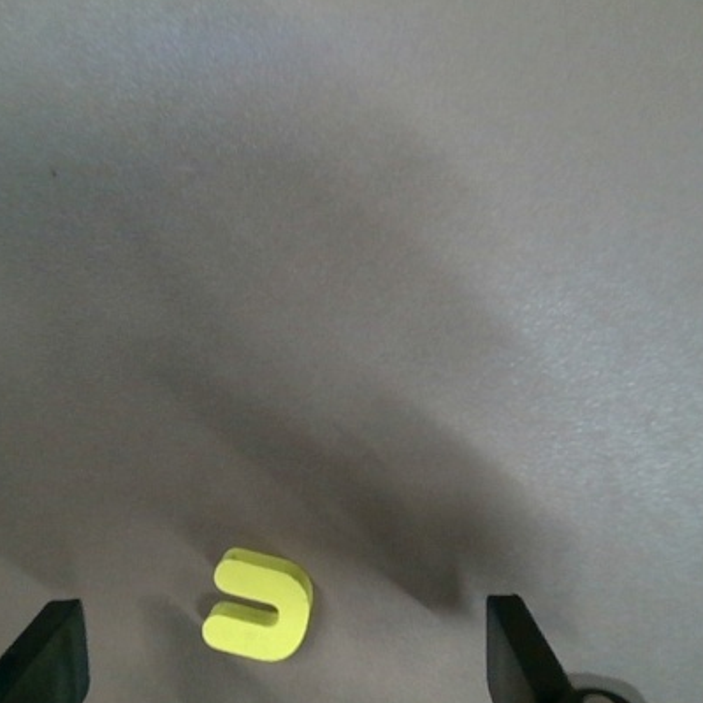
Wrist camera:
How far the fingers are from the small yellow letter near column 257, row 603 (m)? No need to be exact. Roughly 0.01 m.
